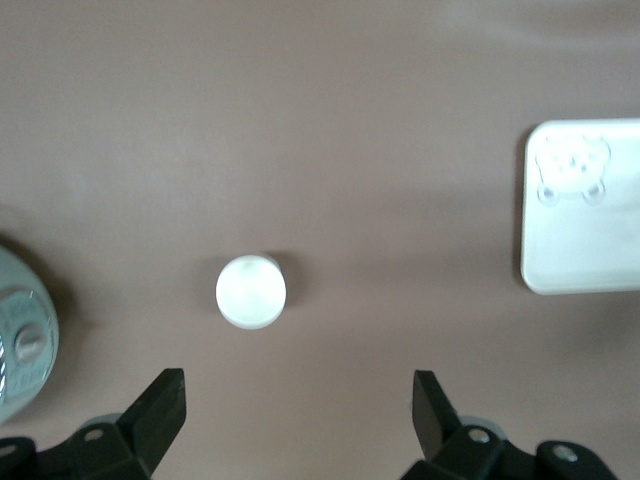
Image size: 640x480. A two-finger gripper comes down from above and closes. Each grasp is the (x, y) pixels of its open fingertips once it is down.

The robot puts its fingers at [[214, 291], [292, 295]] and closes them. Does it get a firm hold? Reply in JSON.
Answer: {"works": true}

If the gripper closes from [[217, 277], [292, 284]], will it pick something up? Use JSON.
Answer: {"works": true}

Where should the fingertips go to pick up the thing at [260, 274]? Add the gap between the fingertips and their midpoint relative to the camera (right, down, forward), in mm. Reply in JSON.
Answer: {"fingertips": [[218, 269], [289, 302]], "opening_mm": 90, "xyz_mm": [-80, 49, 449]}

